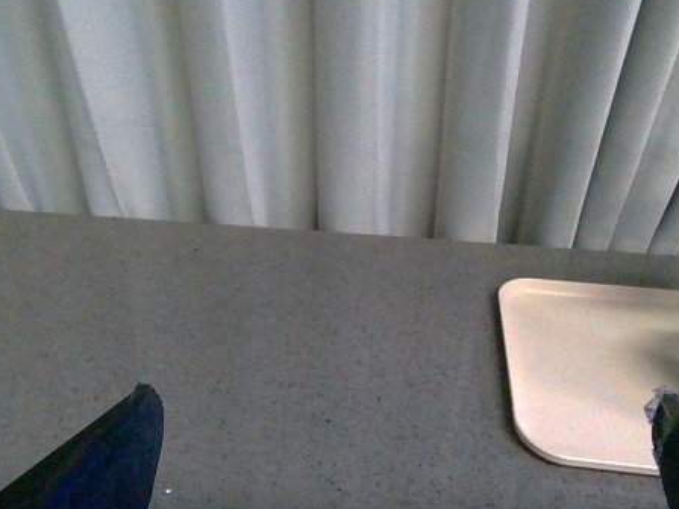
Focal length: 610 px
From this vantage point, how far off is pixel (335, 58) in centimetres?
Around 58.2 centimeters
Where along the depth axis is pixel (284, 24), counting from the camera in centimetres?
Around 60.5 centimeters
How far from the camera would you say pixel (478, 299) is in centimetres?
Around 56.9 centimeters
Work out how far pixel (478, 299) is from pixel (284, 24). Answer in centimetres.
Around 32.8 centimeters
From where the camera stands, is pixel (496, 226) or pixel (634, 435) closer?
Pixel (634, 435)
